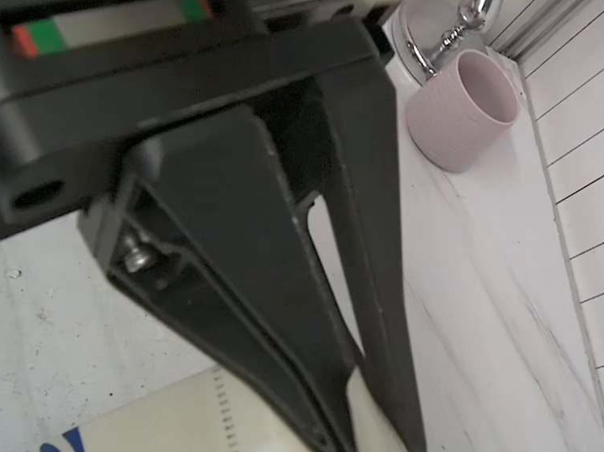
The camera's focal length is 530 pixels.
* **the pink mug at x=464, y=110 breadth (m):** 0.127
